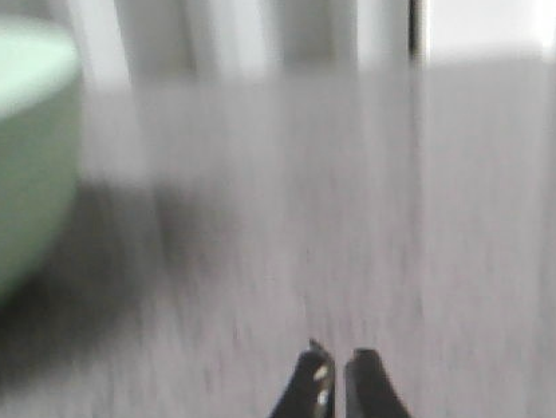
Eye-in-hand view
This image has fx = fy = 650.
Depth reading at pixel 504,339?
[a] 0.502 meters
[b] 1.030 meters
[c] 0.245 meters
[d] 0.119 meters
c

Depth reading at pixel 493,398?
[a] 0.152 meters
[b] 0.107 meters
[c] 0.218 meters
c

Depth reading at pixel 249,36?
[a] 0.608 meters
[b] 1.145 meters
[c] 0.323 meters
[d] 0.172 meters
a

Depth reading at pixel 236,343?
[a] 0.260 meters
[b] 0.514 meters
a

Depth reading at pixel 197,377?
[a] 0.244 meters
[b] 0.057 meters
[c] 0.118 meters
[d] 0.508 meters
a

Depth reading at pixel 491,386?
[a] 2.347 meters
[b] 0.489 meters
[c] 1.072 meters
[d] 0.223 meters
d

